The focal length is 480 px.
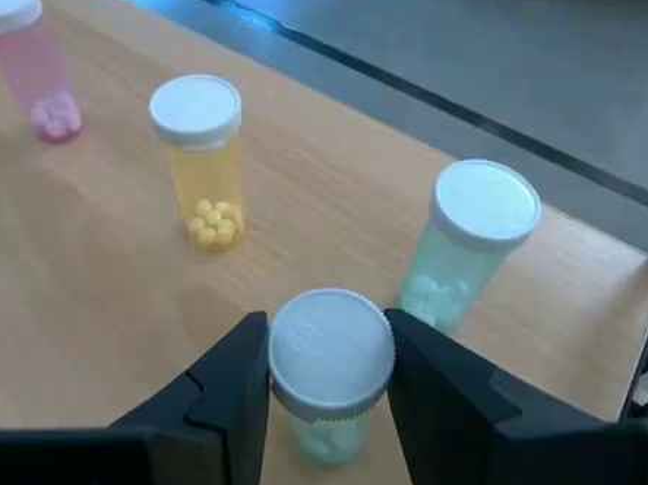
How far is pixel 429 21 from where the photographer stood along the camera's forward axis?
2.110 meters

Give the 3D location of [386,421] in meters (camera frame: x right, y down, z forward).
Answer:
(0.019, 0.056, 0.150)

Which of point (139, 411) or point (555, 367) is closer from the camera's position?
point (139, 411)

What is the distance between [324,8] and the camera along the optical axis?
212.0 centimetres

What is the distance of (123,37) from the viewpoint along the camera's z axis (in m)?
0.250

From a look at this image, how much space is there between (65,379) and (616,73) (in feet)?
7.636

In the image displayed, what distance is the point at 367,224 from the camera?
0.192 metres

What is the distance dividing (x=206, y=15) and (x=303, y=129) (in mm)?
2105

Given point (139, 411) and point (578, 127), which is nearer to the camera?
point (139, 411)

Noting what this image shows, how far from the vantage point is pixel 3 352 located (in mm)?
149

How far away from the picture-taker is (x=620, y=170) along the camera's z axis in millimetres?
1664

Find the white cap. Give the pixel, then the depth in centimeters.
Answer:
(331,348), 9.4 centimeters

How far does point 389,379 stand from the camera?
0.092m

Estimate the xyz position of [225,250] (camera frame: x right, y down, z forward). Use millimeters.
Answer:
(-38, 3, 179)

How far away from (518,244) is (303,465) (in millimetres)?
87

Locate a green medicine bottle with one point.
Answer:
(470, 251)

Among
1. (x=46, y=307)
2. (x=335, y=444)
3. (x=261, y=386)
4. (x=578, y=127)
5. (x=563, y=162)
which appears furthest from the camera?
(x=578, y=127)

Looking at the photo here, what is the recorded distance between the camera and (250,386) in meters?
0.075
